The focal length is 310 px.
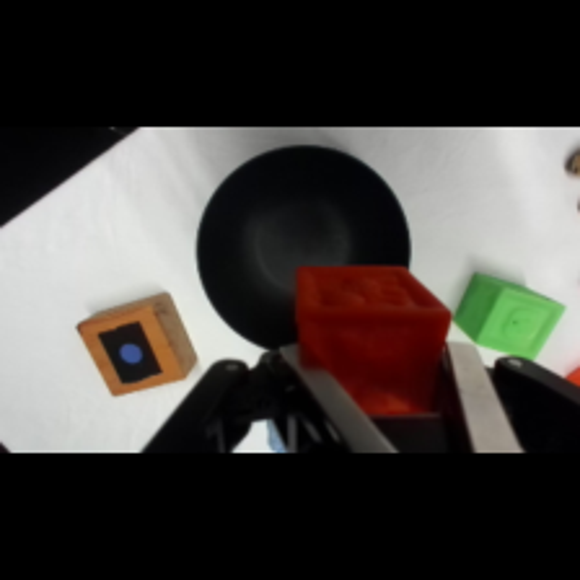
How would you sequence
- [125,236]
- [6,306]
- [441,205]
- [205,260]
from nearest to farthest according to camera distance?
[205,260]
[441,205]
[125,236]
[6,306]

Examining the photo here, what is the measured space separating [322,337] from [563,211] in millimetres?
317

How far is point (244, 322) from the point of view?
0.946ft

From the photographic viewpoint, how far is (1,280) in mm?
344

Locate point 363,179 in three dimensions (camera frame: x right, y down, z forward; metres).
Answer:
(0.057, -0.089, 0.245)

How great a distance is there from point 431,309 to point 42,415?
1.591 ft

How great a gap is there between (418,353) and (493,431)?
0.038m

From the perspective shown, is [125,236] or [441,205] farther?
[125,236]

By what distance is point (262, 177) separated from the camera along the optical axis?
0.264 metres

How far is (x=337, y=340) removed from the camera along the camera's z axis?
0.107m

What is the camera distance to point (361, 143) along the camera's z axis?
11.16 inches

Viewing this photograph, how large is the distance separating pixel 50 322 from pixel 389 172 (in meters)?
0.398

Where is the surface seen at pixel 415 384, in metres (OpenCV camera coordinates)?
(0.045, 0.033, 0.113)

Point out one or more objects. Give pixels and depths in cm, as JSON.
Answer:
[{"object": "red cube", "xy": [371, 335], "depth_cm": 10.6}, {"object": "black bowl", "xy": [278, 234], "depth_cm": 31.0}]

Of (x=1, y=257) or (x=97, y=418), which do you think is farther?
(x=97, y=418)

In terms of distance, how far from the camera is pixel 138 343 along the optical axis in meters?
0.316

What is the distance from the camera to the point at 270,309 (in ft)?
1.028

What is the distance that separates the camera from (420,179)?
11.39 inches
